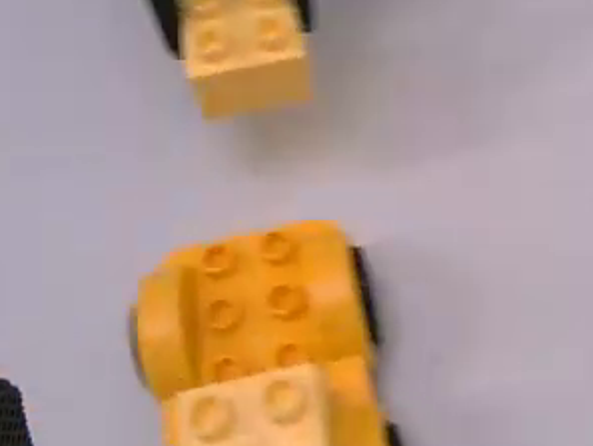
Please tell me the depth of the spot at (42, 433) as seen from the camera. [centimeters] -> 22.9 centimeters
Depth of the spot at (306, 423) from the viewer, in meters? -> 0.172 meters
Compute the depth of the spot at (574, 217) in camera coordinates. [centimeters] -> 22.4 centimeters
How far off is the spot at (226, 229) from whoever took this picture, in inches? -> 9.8 inches
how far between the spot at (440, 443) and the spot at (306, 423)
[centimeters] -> 4.8 centimeters
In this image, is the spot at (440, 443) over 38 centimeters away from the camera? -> no
